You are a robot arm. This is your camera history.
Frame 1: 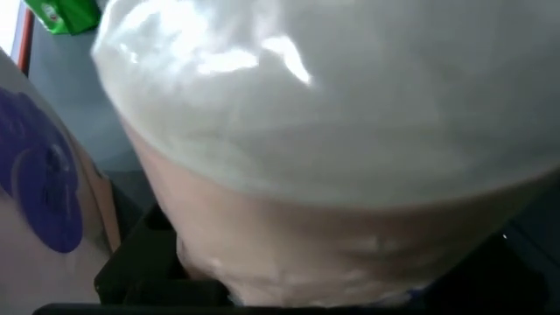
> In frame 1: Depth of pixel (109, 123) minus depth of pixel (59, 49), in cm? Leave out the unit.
-7.7
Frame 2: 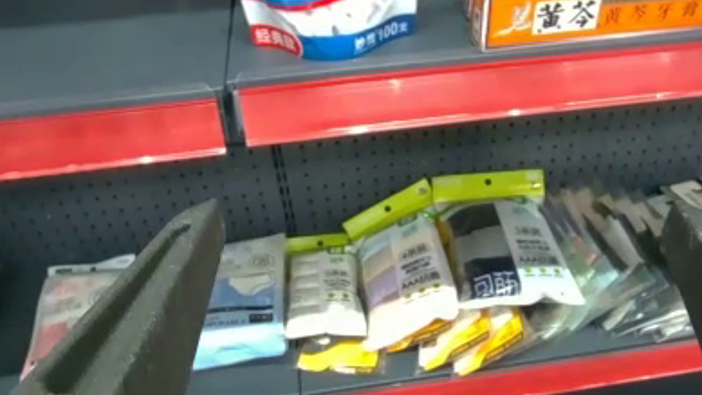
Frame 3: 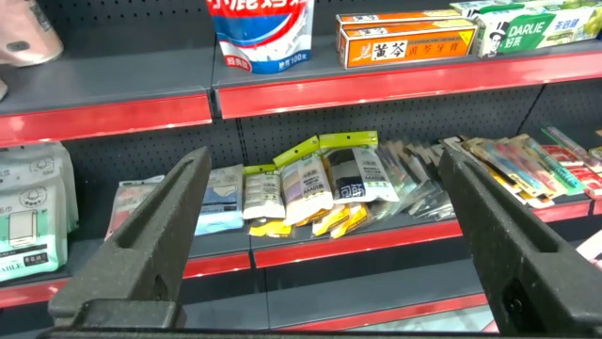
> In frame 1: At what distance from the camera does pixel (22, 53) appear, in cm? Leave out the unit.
35.1
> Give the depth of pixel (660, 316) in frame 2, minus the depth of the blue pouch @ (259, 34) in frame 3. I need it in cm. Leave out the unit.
29.7
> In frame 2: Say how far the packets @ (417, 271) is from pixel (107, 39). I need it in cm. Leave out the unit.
41.4
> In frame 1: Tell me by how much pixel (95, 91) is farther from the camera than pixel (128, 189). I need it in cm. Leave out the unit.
7.1
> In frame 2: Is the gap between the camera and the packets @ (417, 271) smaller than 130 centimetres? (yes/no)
yes
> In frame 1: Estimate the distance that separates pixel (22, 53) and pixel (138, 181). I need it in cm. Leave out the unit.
26.5
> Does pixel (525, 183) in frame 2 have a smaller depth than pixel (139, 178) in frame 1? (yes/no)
no
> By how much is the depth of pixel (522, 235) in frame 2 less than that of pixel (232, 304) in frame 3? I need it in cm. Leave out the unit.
25.5
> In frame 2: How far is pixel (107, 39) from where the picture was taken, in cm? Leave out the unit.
50.3
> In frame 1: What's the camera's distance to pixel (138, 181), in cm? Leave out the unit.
23.6
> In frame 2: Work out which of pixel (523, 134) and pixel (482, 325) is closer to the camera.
pixel (482, 325)
